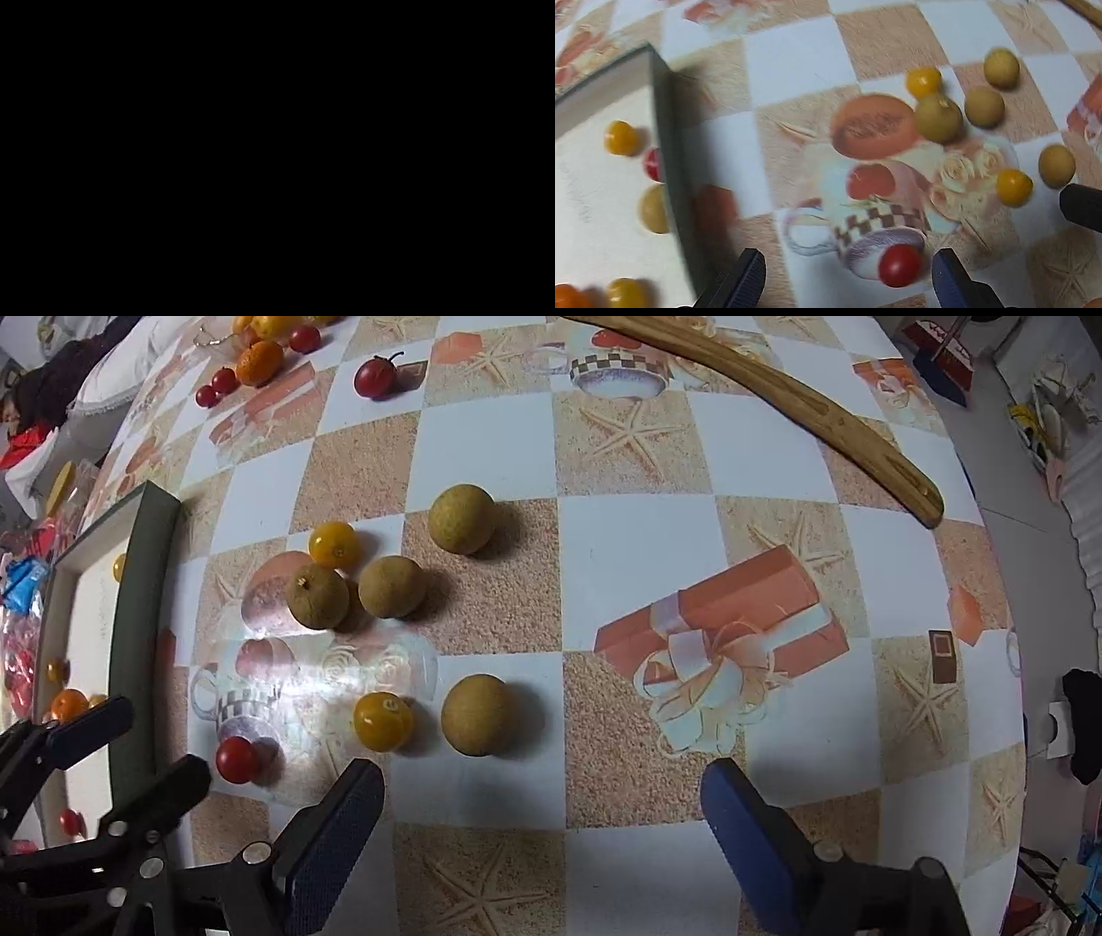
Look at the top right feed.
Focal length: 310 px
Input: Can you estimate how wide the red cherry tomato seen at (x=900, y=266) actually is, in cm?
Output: 2.2 cm
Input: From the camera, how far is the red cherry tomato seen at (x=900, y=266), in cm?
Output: 14.0 cm
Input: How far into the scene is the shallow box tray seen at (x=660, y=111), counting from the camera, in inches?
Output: 5.8 in
